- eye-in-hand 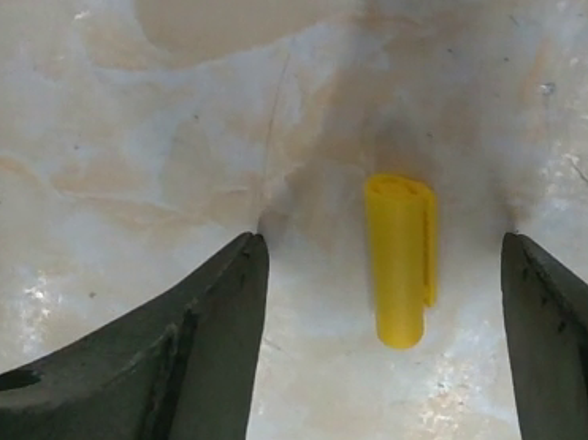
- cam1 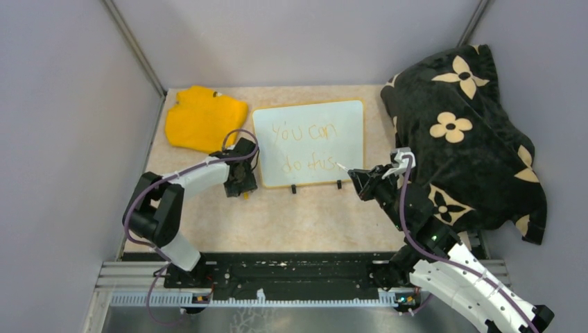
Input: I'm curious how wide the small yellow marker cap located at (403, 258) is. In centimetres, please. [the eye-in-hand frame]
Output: Somewhere near 1.5 centimeters.
